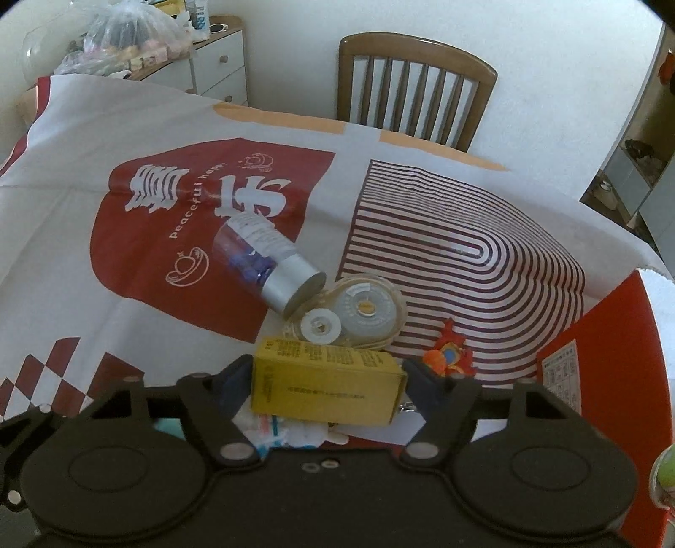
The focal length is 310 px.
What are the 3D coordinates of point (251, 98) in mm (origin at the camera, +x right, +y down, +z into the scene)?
(-280, -662, 925)

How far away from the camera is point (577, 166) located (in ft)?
2.624

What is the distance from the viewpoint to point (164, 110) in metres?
0.356

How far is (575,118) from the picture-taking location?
2.191ft

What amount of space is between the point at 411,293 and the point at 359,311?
4.4 centimetres

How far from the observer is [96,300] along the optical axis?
19.0 cm

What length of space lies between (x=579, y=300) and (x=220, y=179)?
33.1cm

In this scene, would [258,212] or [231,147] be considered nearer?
[258,212]

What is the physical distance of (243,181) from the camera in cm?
24.3

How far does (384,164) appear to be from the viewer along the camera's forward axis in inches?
11.63

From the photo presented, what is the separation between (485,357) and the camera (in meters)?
0.188

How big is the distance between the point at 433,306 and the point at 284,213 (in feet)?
0.430

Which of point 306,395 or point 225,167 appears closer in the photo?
point 306,395

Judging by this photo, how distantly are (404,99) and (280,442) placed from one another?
0.973 meters

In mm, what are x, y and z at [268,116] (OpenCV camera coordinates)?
(-77, -212, 342)

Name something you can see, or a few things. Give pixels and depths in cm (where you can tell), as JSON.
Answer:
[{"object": "yellow carton", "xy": [327, 386], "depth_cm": 12.5}, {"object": "clear correction-tape dispenser", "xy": [358, 312]}, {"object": "printed tablecloth", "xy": [127, 127], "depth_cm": 32.9}, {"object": "wooden chair", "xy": [419, 46], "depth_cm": 64.9}]

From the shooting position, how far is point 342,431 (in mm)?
160

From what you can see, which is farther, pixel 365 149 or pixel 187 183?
pixel 365 149
